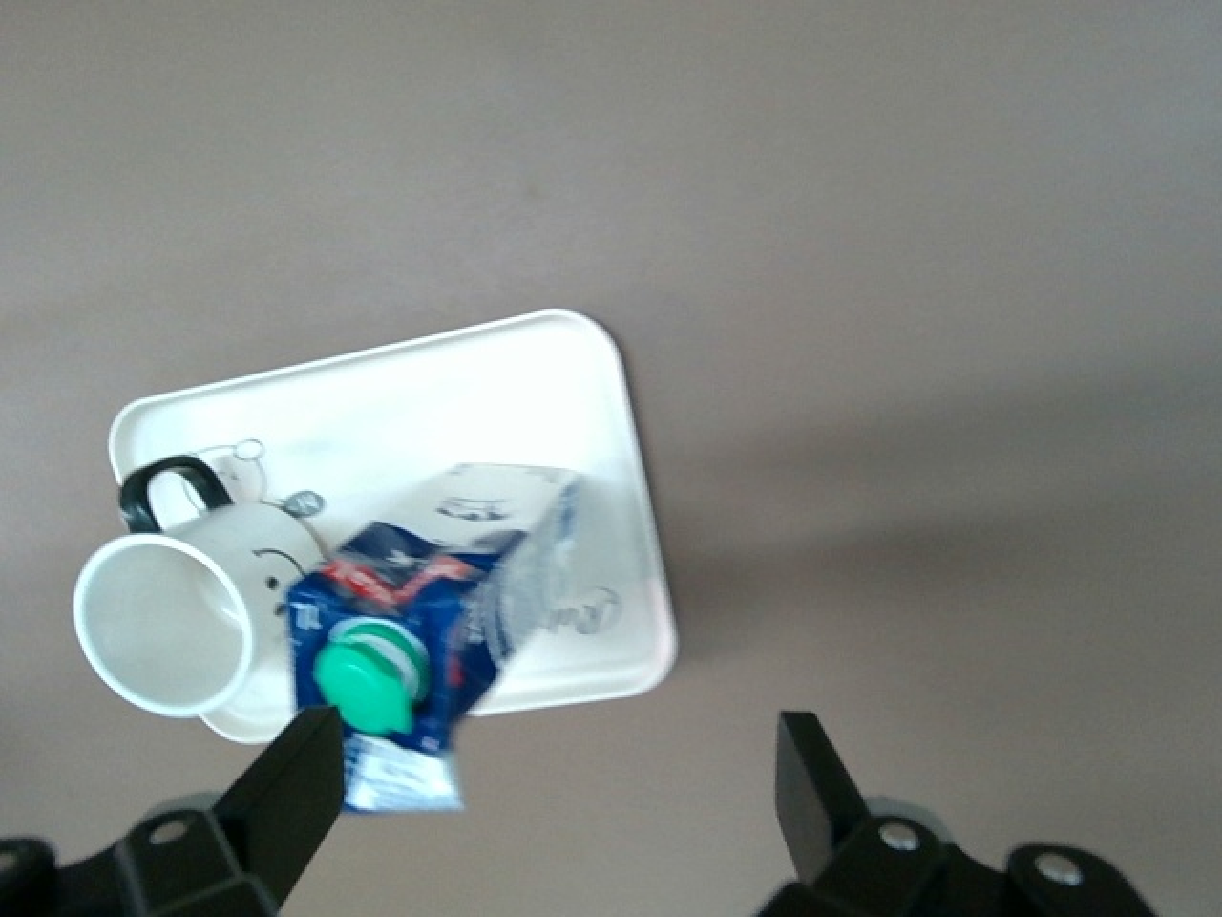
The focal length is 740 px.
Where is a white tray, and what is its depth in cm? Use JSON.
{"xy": [527, 390], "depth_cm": 39.7}
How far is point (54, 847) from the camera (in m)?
0.505
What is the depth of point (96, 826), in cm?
50.0
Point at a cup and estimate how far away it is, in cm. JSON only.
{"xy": [180, 621], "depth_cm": 41.7}
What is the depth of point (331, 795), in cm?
14.5
